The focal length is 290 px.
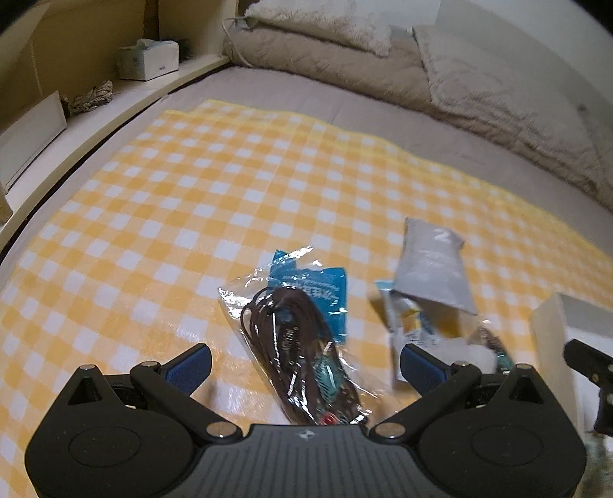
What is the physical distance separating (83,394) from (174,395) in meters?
0.037

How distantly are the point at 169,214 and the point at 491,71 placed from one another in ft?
2.913

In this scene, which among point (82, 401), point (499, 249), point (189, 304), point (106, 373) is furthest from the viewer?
point (499, 249)

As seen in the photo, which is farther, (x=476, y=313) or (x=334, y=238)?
(x=334, y=238)

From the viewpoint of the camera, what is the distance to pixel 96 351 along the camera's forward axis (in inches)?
6.41

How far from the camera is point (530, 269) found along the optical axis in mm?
307

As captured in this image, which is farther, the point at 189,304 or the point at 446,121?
the point at 446,121

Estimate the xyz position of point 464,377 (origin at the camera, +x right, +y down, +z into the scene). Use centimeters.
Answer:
(5.3, 3.3, 8.2)

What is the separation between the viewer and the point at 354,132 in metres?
0.428

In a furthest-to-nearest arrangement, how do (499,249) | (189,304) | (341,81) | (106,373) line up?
1. (341,81)
2. (499,249)
3. (189,304)
4. (106,373)

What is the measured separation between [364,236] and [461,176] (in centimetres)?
26.9

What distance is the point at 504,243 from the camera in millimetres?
329

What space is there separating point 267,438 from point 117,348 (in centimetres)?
17.0

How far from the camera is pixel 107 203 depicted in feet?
0.800

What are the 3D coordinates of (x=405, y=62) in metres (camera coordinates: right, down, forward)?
(0.258, -0.567, 0.553)

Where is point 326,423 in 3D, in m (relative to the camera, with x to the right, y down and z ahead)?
(0.013, 0.092, 0.167)

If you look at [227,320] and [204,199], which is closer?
[227,320]

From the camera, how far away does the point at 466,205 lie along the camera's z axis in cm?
36.1

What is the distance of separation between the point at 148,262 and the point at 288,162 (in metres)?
0.210

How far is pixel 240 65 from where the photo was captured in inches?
22.76

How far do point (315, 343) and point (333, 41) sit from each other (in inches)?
28.95

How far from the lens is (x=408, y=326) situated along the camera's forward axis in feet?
0.696

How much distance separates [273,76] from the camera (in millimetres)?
550
